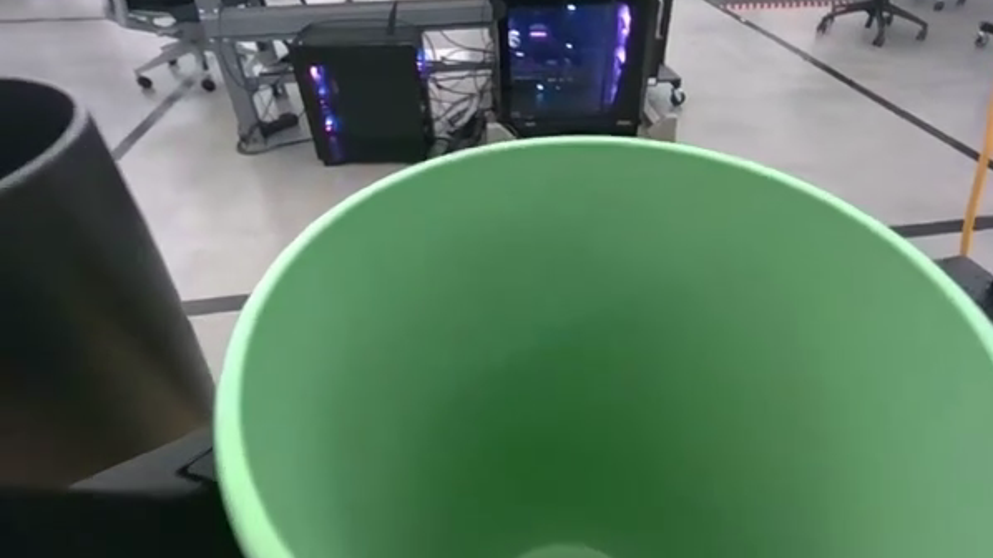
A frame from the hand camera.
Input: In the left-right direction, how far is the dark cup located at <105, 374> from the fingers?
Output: Roughly 3.2 in left.
